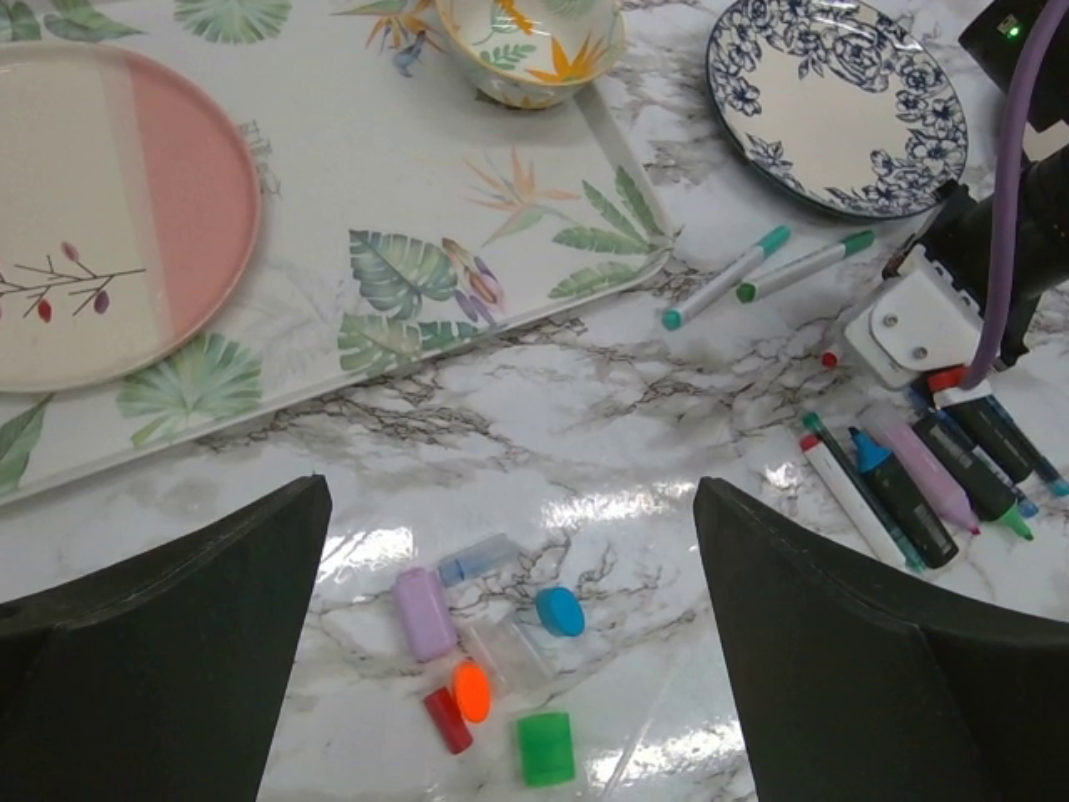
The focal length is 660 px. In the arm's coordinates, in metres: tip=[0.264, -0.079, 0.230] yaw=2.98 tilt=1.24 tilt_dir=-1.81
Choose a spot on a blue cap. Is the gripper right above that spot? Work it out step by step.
Blue cap: pixel (558, 609)
Spot straight below the gripper: (448, 581)
Gap right in the image ≈ 0.054 m
Gap up in the image ≈ -0.014 m
Image right, in the arm's axes = (cos(yaw), sin(yaw)) = (cos(2.98), sin(2.98)) = (-0.987, 0.161)
Image up, in the arm's axes = (-sin(yaw), cos(yaw)) = (-0.161, -0.987)
Move = gap right × image right + gap up × image up = 0.054 × (-0.987, 0.161) + (-0.014) × (-0.161, -0.987) = (-0.051, 0.023) m
New position = tip + move = (0.264, -0.079) + (-0.051, 0.023) = (0.213, -0.056) m
Distance to move = √((-0.051)² + 0.023²) = 0.056 m
Lined up (within 0.02 m)? 0.056 ≥ 0.02, so no
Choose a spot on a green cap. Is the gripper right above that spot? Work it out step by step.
Green cap: pixel (547, 756)
Spot straight below the gripper: (448, 581)
Gap right in the image ≈ 0.051 m
Gap up in the image ≈ -0.083 m
Image right, in the arm's axes = (cos(yaw), sin(yaw)) = (cos(2.98), sin(2.98)) = (-0.987, 0.161)
Image up, in the arm's axes = (-sin(yaw), cos(yaw)) = (-0.161, -0.987)
Move = gap right × image right + gap up × image up = 0.051 × (-0.987, 0.161) + (-0.083) × (-0.161, -0.987) = (-0.037, 0.090) m
New position = tip + move = (0.264, -0.079) + (-0.037, 0.090) = (0.227, 0.011) m
Distance to move = √((-0.037)² + 0.090²) = 0.097 m
Lined up (within 0.02 m)? 0.097 ≥ 0.02, so no
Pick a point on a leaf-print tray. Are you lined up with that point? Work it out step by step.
Leaf-print tray: pixel (440, 218)
Spot straight below the gripper: (448, 581)
Gap right in the image ≈ -0.015 m
Gap up in the image ≈ 0.218 m
Image right, in the arm's axes = (cos(yaw), sin(yaw)) = (cos(2.98), sin(2.98)) = (-0.987, 0.161)
Image up, in the arm's axes = (-sin(yaw), cos(yaw)) = (-0.161, -0.987)
Move = gap right × image right + gap up × image up = -0.015 × (-0.987, 0.161) + 0.218 × (-0.161, -0.987) = (-0.020, -0.218) m
New position = tip + move = (0.264, -0.079) + (-0.020, -0.218) = (0.244, -0.297) m
Distance to move = √((-0.020)² + (-0.218)²) = 0.219 m
Lined up (within 0.02 m)? 0.219 ≥ 0.02, so no
